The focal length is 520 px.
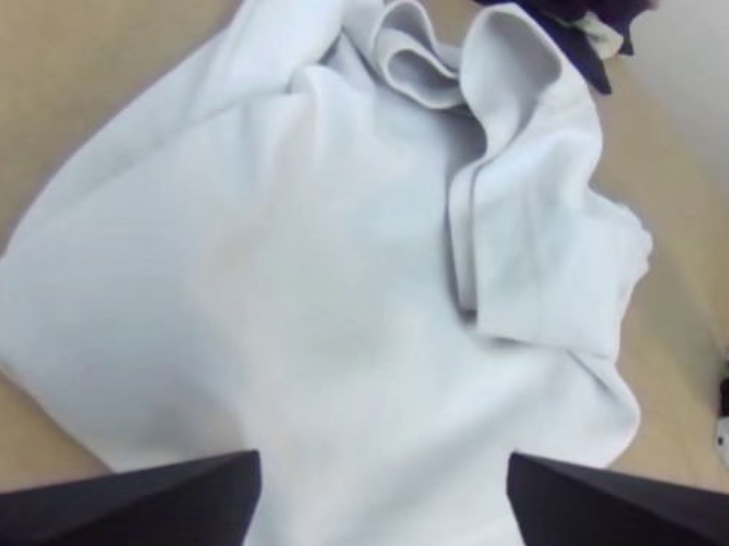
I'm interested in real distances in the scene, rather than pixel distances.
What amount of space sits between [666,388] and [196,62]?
34.9cm

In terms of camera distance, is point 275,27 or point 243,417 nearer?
point 243,417

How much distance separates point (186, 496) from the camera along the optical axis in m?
0.074

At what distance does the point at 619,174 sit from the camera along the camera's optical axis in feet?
1.224

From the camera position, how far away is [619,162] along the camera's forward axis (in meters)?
0.379

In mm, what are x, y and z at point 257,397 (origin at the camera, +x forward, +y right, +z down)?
(154, -33, 38)

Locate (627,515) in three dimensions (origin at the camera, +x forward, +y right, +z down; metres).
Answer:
(0.061, 0.037, 0.033)

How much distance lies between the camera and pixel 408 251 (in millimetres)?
198

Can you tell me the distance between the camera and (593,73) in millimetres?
405

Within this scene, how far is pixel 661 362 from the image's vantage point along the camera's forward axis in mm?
324

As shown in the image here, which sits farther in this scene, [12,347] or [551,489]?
[12,347]

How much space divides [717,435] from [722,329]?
107 mm

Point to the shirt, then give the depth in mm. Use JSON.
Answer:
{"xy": [298, 278], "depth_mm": 173}

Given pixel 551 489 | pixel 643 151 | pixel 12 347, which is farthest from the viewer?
pixel 643 151

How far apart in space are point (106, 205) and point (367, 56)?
13.2cm

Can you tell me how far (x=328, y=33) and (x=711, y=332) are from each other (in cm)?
39.5

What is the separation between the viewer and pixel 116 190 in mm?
144

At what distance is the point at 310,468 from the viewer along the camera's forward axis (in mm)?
157
